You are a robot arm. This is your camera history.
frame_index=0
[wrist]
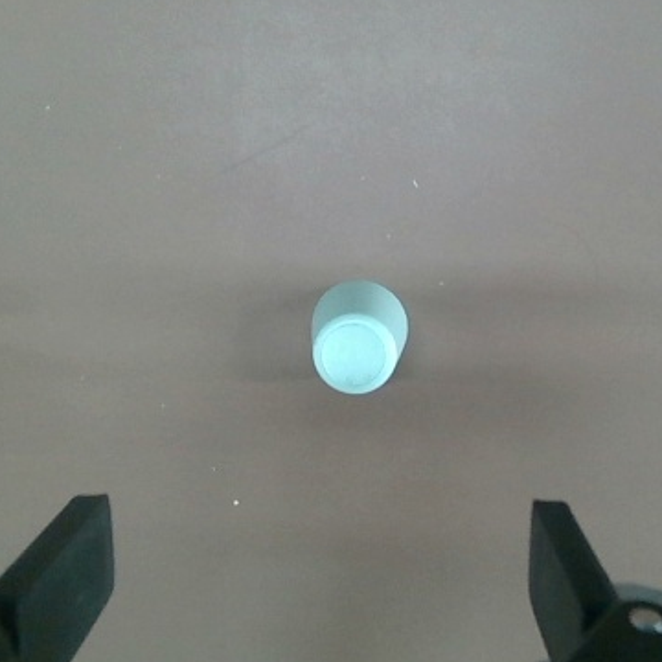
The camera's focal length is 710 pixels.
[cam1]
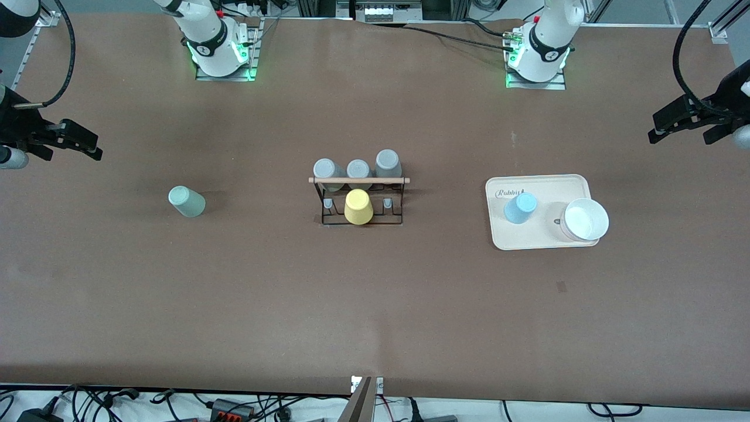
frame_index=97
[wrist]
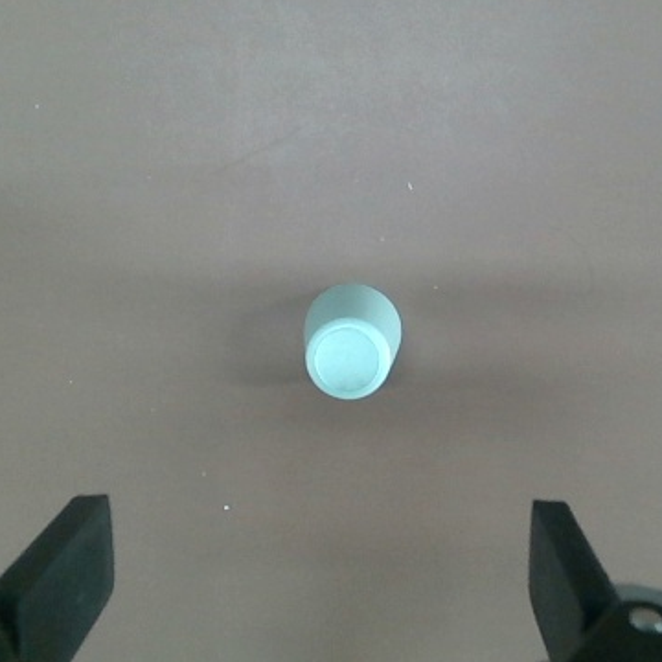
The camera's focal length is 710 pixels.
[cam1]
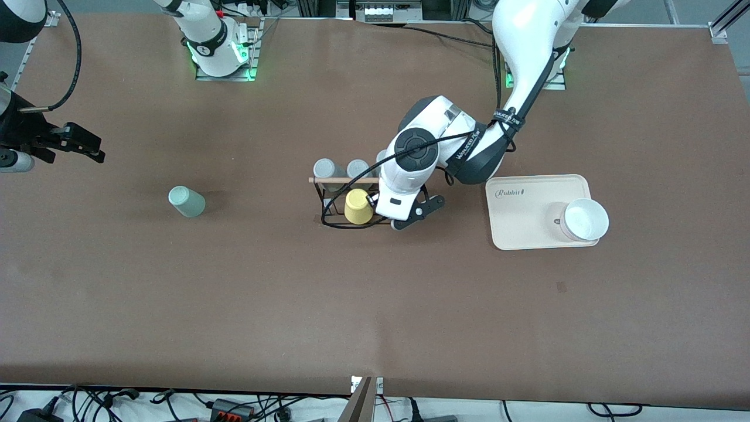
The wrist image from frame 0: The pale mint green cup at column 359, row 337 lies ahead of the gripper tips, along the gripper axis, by 31cm.
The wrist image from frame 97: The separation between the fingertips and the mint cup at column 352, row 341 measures 31cm.
